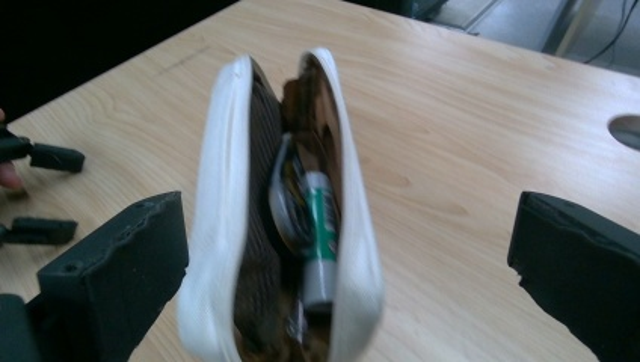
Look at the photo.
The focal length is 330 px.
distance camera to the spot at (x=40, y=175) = 0.327m
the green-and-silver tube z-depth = 0.215m
